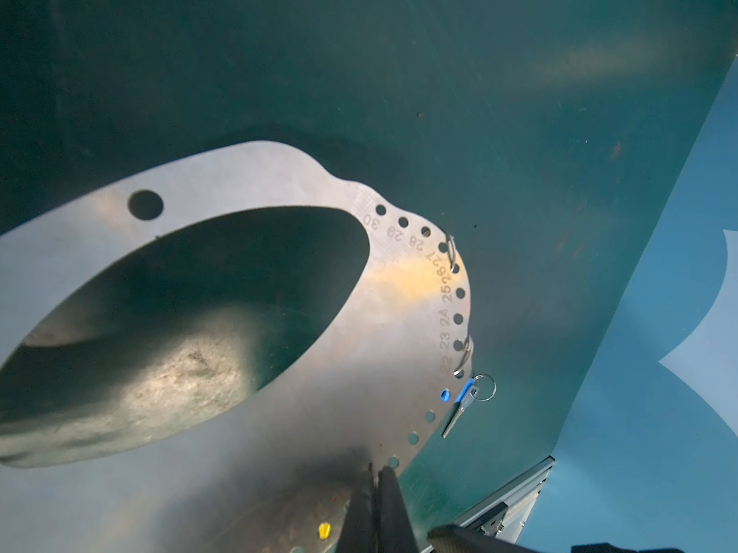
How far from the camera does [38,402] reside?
0.094 m

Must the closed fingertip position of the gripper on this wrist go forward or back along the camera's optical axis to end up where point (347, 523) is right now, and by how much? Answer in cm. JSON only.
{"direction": "back", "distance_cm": 2.1}

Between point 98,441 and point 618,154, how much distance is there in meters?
0.433

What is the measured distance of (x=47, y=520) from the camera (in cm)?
8.8

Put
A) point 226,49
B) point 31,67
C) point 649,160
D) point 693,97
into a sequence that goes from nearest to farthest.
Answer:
point 31,67 < point 226,49 < point 649,160 < point 693,97

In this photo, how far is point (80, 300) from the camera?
9.4 centimetres

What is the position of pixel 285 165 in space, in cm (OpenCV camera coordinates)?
(-3.1, -3.8, 12.1)

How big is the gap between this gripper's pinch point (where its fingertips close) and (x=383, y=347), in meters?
0.055

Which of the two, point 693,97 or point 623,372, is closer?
point 693,97

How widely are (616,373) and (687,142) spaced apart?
0.345m

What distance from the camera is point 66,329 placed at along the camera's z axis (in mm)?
94

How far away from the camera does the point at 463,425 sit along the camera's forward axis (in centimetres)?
28.7

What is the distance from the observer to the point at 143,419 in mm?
113

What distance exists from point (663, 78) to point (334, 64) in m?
0.382

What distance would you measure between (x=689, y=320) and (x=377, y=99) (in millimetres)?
639

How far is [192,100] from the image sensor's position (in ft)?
0.327

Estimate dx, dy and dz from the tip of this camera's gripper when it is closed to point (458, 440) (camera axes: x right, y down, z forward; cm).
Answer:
(8.7, 9.2, 20.3)

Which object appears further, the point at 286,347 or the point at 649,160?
the point at 649,160

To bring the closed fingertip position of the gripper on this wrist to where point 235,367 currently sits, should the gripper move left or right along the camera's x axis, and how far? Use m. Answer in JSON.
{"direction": "left", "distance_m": 0.058}

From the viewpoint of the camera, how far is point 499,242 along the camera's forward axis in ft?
0.753

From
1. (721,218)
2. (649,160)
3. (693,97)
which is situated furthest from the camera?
(721,218)

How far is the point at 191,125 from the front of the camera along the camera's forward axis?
101mm

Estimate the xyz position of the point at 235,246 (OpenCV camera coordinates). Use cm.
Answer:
(-5.0, -1.0, 11.8)

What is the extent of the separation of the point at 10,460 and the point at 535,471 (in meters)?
0.665

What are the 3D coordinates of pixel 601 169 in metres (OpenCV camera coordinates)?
(0.221, -0.093, 0.301)

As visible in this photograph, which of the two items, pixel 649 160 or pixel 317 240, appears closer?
pixel 317 240

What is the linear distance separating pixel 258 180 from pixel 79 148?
0.047 metres
